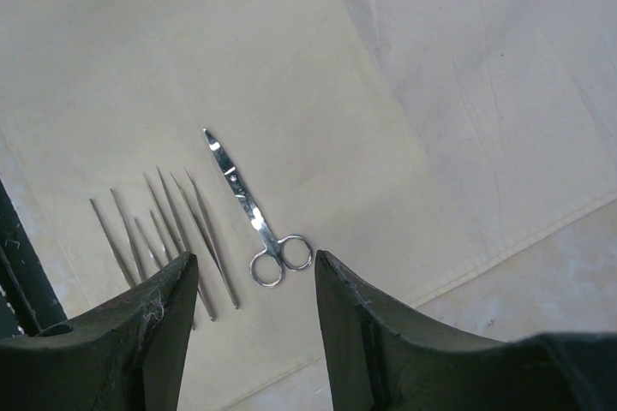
### Looking down the gripper's axis, how far ahead of the tips is the scissors at (274, 244)?
[A] 182mm
[B] 42mm
[C] 87mm
[C] 87mm

### gripper axis vs the scissors at (274, 244): inside 50mm?
[A] Yes
[B] No
[B] No

